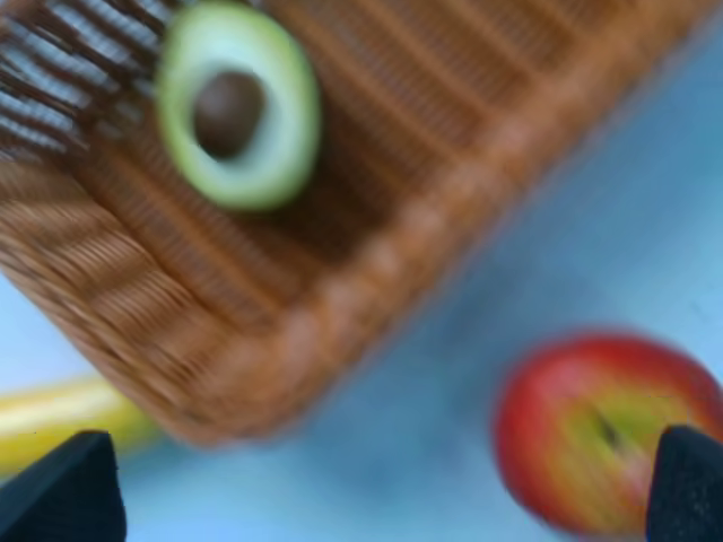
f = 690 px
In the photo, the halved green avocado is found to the left of the gripper.
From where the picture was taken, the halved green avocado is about 0.270 m away.
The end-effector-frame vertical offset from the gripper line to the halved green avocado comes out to 0.036 m up.
